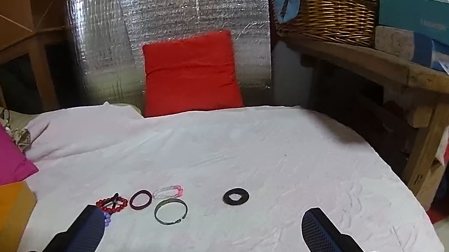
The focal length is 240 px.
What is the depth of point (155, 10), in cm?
96.9
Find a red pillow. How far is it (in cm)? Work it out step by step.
Location: (190, 74)
Edges: (145, 77), (234, 68)
Apparent size = sqrt((234 - 145)**2 + (77 - 68)**2) = 89 px
Physical size ~ 39.0 cm
Depth = focal length * physical size / apparent size = 240 * 39.0 / 89 = 105.2 cm
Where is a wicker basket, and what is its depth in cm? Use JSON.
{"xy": [333, 13], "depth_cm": 59.0}
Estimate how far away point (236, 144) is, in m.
0.62
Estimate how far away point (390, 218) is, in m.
0.32
